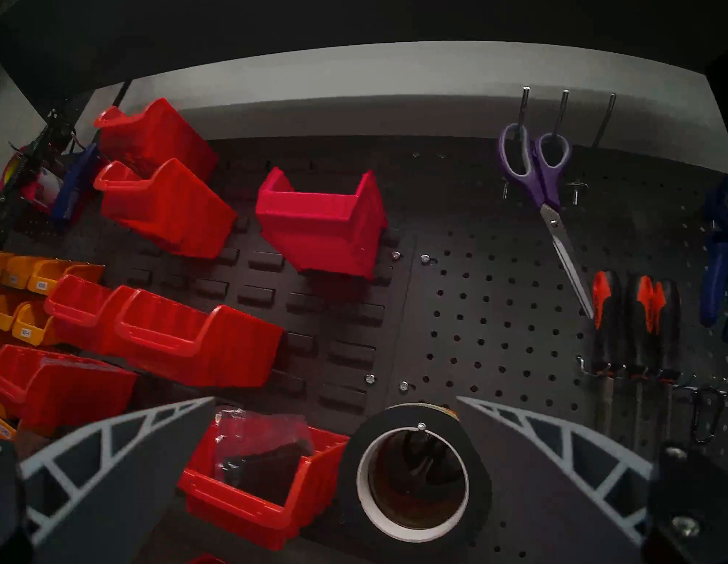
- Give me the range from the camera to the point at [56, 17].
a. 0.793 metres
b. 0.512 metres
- b
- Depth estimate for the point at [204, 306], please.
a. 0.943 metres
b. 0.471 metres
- b
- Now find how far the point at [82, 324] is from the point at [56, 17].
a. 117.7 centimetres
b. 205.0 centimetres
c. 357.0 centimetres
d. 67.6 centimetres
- d
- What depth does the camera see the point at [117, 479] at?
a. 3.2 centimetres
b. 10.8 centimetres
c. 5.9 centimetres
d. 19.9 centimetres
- c
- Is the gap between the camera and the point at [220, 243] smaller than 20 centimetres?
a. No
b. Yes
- a
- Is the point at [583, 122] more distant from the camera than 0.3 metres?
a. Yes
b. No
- a
